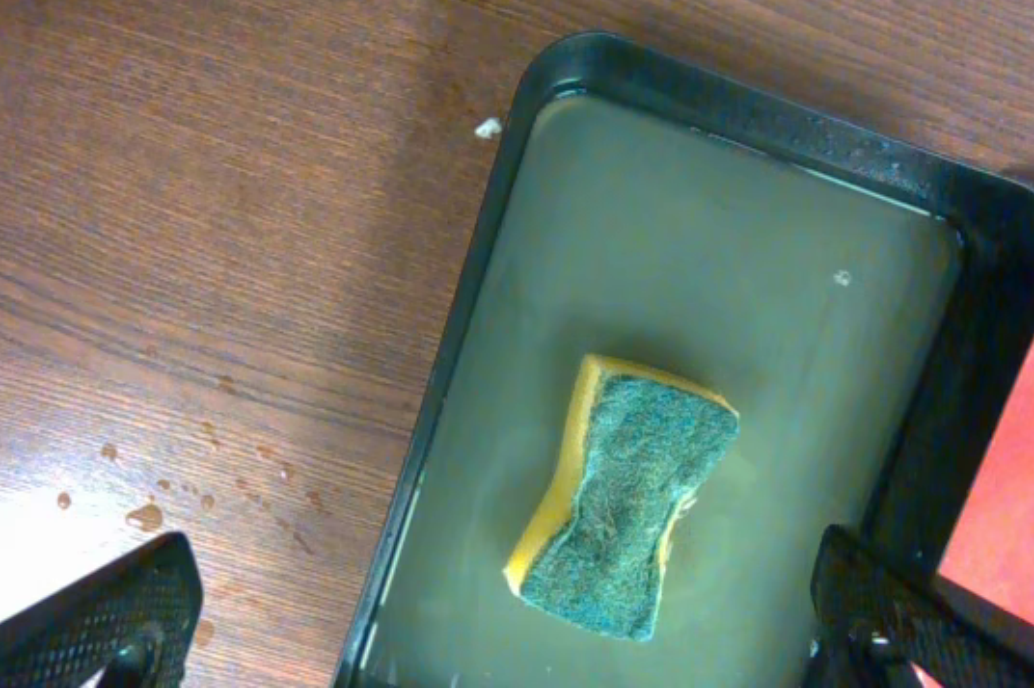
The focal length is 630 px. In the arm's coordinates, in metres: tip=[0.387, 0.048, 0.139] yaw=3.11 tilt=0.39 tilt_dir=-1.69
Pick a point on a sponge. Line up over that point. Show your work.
Sponge: at (653, 426)
Where the gripper would land: (494, 403)
Offset right in the image ≈ 0.054 m
Offset up in the image ≈ -0.004 m
Image right, in the arm's axes = (cos(yaw), sin(yaw)) = (cos(3.11), sin(3.11)) = (-1.000, 0.032)
Image up, in the arm's axes = (-sin(yaw), cos(yaw)) = (-0.032, -1.000)
Move = offset right · image right + offset up · image up = 0.054 · (-1.000, 0.032) + (-0.004) · (-0.032, -1.000) = (-0.054, 0.006) m
Goal = tip + move = (0.387, 0.048) + (-0.054, 0.006) = (0.333, 0.054) m
Distance to move = √((-0.054)² + 0.006²) = 0.054 m
Lined up before moving (within 0.02 m)? 0.054 ≥ 0.02, so no
